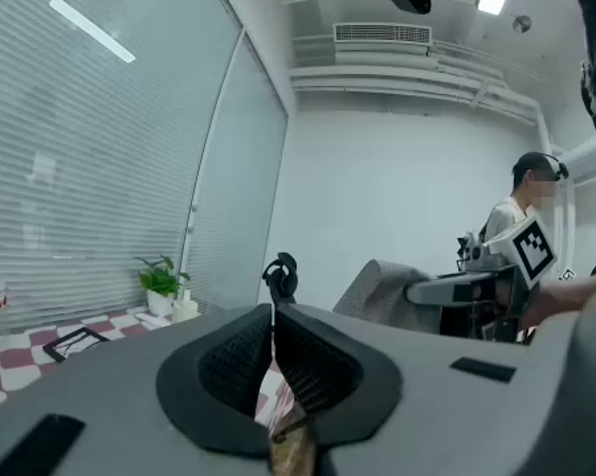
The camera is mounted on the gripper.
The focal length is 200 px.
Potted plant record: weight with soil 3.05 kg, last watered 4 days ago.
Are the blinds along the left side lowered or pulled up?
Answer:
Lowered
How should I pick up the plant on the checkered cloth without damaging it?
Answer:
Hold it by the pot, not the leaves
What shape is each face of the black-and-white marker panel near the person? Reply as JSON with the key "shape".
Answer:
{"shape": "square"}
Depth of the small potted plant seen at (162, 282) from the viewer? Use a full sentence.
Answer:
From the viewpoint of this photo, the small potted plant seen at (162, 282) is 0.64 m away.
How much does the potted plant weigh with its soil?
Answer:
3.05 kg
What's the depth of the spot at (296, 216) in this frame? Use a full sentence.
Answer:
Seen from the camera, the spot at (296, 216) lies at a depth of 1.94 m.
